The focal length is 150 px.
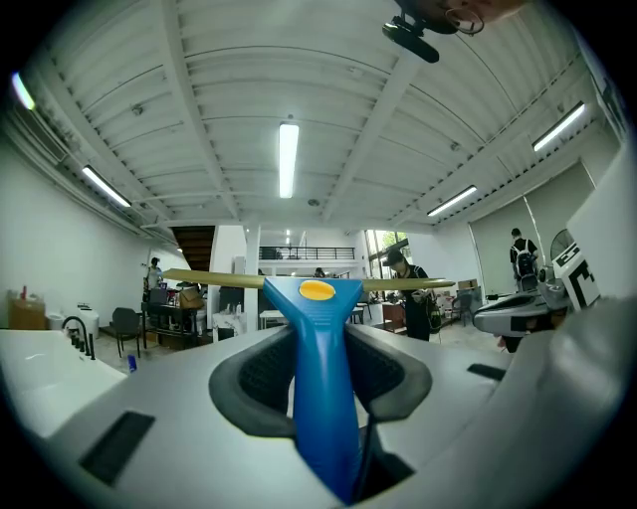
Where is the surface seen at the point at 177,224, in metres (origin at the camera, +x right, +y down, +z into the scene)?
(-3.521, -0.717, 2.984)

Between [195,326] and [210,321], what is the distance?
346 mm

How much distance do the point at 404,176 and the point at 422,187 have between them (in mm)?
644

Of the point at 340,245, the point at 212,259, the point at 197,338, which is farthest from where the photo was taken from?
the point at 340,245

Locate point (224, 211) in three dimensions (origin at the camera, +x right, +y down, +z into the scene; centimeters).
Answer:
(-220.7, -98.6, 321.1)

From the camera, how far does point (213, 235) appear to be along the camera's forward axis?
11.821ft

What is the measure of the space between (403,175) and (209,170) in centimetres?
323.2

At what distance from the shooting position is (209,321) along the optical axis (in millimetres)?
2769

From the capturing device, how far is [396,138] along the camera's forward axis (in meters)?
1.656

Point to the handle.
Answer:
(320, 387)

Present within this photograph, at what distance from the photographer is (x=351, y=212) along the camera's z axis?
3.744 meters

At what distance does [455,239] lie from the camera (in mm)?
3632

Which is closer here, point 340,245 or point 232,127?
point 232,127

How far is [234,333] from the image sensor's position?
7.313 feet

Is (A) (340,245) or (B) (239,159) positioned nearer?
(B) (239,159)

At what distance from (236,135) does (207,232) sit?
2.903 meters

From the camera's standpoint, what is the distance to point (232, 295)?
120.02 inches

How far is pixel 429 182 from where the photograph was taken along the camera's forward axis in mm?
2478
